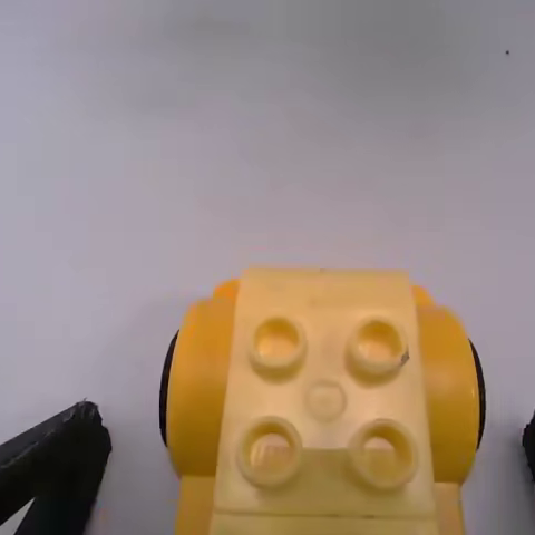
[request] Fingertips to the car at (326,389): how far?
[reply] Around 32 millimetres to the car at (326,389).
